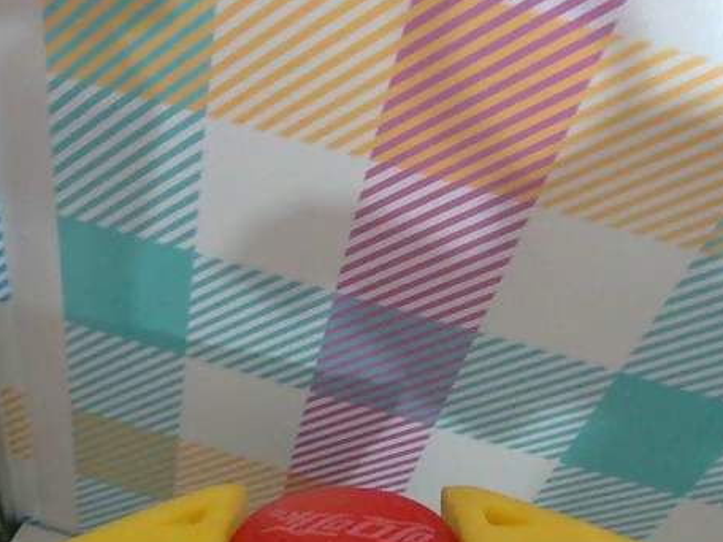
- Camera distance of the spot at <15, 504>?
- 55.3 cm
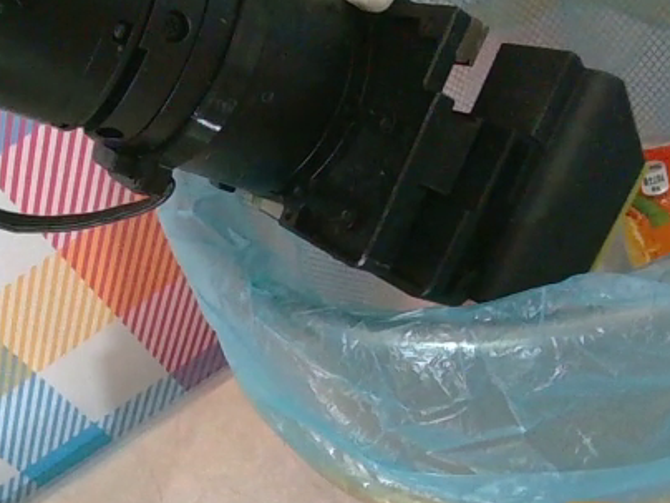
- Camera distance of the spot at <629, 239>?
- 33.9 cm
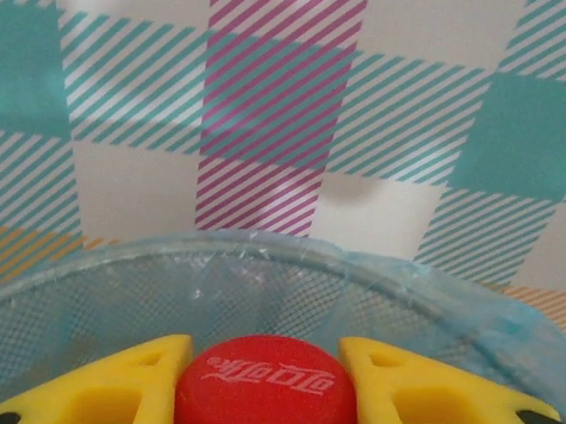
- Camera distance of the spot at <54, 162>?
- 32.0 cm
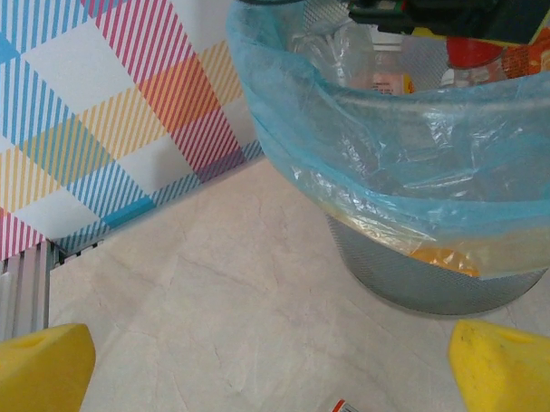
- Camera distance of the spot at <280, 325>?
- 38.6 cm
